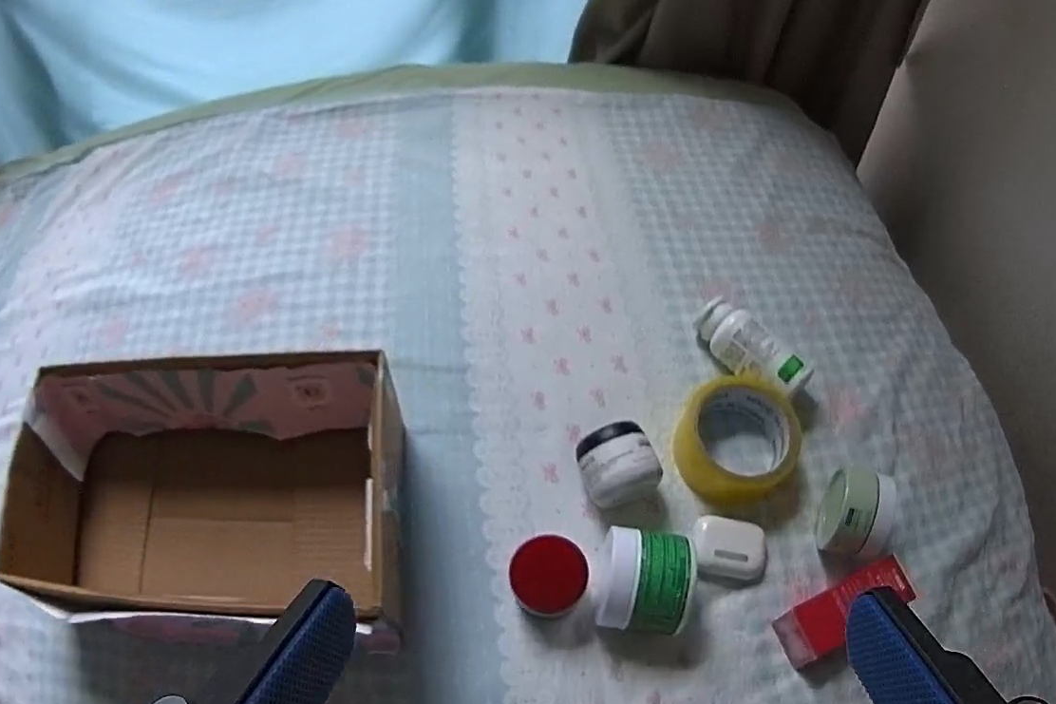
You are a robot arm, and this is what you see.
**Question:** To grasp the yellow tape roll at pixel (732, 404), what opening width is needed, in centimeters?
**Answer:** 10.1 centimeters

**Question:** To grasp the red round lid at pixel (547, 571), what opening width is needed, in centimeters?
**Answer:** 5.2 centimeters

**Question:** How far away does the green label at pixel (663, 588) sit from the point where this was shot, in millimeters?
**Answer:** 354 millimeters

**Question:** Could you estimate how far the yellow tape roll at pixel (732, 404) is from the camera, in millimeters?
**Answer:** 480 millimeters

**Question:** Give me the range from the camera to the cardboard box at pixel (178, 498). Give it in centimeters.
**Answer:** 37.4 centimeters

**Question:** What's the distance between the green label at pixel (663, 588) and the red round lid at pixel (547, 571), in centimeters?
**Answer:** 7.6 centimeters

